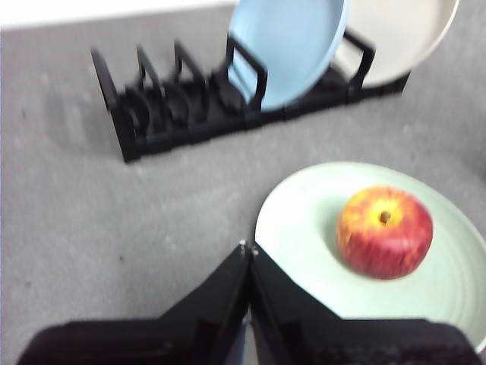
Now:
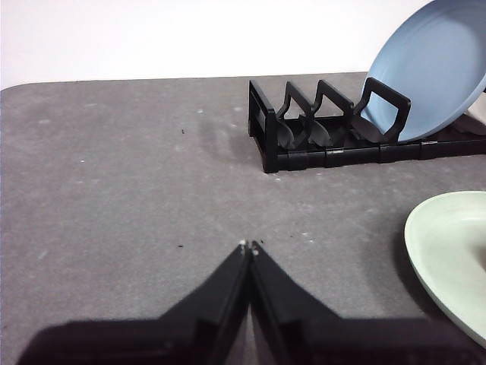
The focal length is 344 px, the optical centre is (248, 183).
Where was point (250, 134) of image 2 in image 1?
[107, 109]
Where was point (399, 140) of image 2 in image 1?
[262, 108]
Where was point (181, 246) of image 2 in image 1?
[28, 284]
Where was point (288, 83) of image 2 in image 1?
[140, 50]
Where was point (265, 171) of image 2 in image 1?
[125, 160]
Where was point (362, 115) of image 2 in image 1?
[229, 72]
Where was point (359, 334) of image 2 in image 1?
on the gripper
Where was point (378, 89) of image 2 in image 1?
[239, 48]
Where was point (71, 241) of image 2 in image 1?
out of view
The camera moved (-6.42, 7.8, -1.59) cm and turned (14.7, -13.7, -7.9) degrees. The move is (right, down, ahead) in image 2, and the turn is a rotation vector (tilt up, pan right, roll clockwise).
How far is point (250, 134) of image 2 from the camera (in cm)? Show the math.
In image 1: (107, 109)
Lens distortion: small
Without the rotation = (107, 109) rotated by (-14.7, 13.7, 7.9) degrees = (203, 189)
Parallax in y = 189 − 134 = 55 px
Pixels from centre = 189 − 183 = 6 px
Depth = (focal length × move down − pixels from centre × move ahead) / parallax = (344 × 7.8 − 6 × (-1.59)) / 55 = (2683.2 − (-9.54)) / 55 = 2692.74 / 55 = 49.0 cm
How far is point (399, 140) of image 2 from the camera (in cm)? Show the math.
In image 1: (262, 108)
Lens distortion: small
Without the rotation = (262, 108) rotated by (-14.7, 13.7, 7.9) degrees = (350, 205)
Parallax in y = 205 − 140 = 65 px
Pixels from centre = 205 − 183 = 22 px
Depth = (focal length × move down − pixels from centre × move ahead) / parallax = (344 × 7.8 − 22 × (-1.59)) / 65 = (2683.2 − (-34.98)) / 65 = 2718.18 / 65 = 41.8 cm
